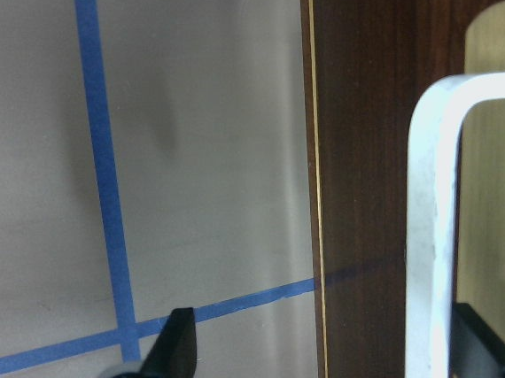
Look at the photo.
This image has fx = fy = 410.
The gap between the jaw tips and the cream handle near x=431, y=218 is about 7 cm.
